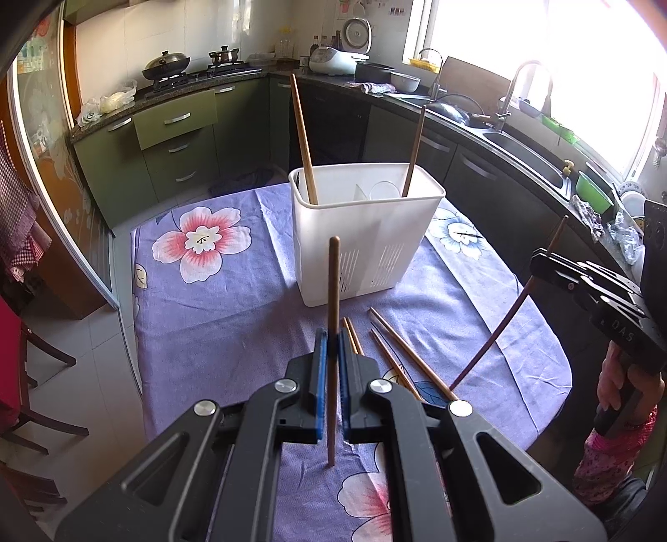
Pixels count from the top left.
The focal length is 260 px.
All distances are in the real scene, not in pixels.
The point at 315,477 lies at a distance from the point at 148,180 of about 1697 mm.
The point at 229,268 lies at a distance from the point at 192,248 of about 82 mm.
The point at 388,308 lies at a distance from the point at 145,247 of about 395 mm.
